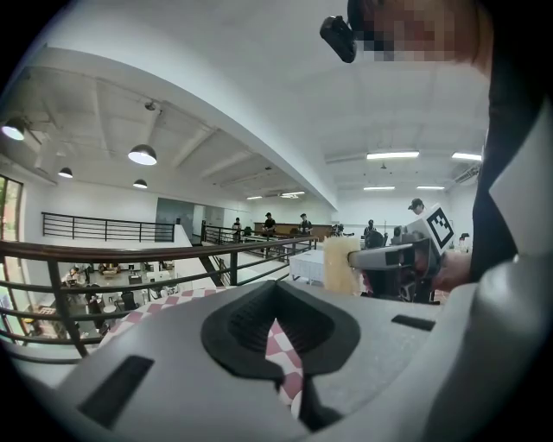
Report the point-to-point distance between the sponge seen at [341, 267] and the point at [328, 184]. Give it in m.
4.20 metres
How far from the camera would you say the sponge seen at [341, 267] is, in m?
0.17 metres
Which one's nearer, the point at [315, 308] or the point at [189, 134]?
the point at [315, 308]
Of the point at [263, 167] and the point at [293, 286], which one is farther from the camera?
the point at [263, 167]
